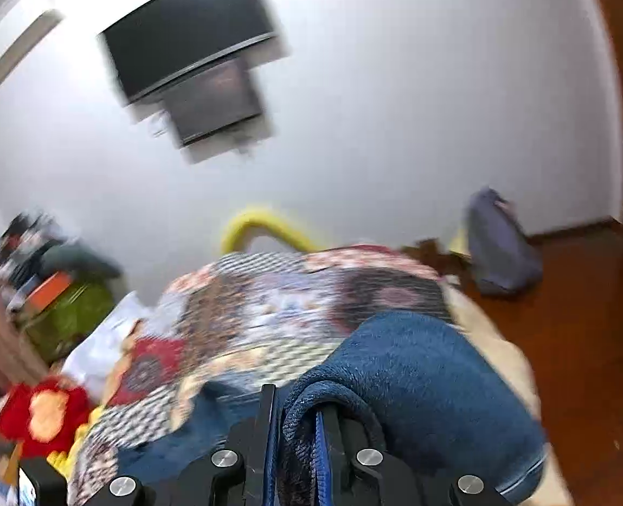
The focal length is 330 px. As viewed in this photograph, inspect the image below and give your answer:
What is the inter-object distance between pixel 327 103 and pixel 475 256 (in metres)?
0.92

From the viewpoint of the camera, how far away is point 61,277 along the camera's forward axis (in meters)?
1.40

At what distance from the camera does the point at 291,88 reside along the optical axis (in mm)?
1318

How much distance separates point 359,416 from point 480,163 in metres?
1.61

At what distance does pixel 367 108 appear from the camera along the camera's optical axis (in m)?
1.34

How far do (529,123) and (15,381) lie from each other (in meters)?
3.04

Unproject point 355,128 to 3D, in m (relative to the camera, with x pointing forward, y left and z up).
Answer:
(1.389, -0.196, 0.550)

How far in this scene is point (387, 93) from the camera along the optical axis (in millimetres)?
1309

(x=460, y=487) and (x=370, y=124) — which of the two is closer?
(x=460, y=487)

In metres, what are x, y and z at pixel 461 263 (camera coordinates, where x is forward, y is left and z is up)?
(1.555, -0.752, -0.031)

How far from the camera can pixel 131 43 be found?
1136 mm

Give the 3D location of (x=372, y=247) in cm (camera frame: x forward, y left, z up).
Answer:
(88.2, -16.3, 1.8)

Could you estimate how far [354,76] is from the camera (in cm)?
128.5

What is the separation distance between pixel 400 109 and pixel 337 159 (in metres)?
0.37

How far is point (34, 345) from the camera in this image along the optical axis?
1383 mm

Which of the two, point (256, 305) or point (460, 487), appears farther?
point (256, 305)

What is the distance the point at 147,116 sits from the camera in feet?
4.47

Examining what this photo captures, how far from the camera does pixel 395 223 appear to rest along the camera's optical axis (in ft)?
5.16

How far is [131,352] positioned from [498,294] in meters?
1.42

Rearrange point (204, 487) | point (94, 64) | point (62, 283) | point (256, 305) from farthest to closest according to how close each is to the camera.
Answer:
point (62, 283) > point (94, 64) > point (256, 305) > point (204, 487)

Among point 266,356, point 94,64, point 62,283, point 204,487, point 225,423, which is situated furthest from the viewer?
point 62,283

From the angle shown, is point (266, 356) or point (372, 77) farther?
point (372, 77)

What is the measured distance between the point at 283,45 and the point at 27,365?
83.78 inches
